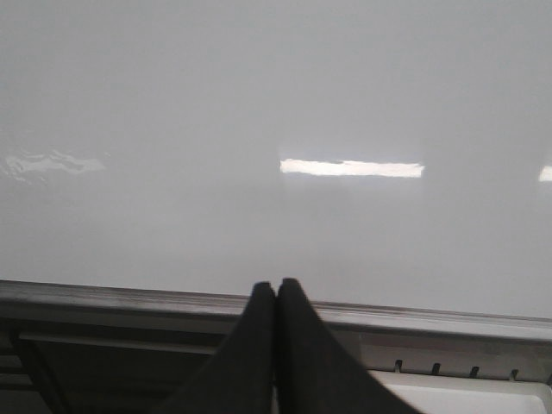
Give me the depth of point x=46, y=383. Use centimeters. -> Depth: 55.8 centimeters.
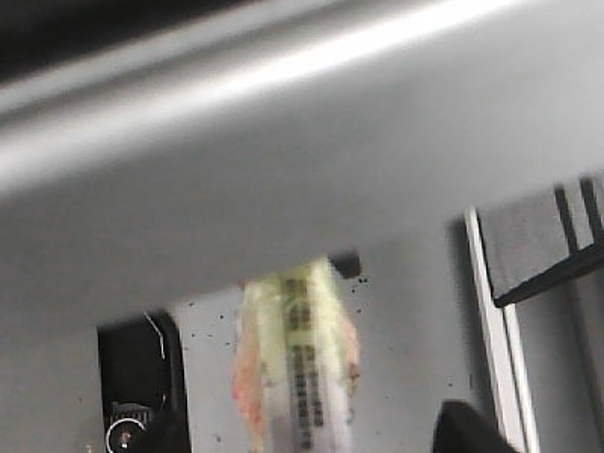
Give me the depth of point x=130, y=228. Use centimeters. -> Depth: 3.9 centimeters.
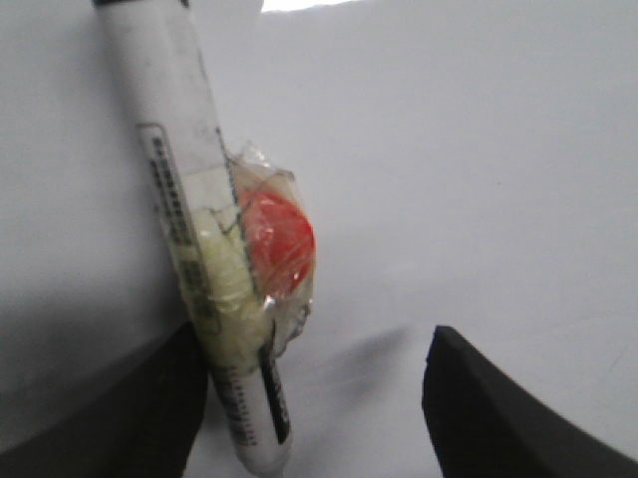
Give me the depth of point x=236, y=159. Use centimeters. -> Depth: 10.8 centimeters.
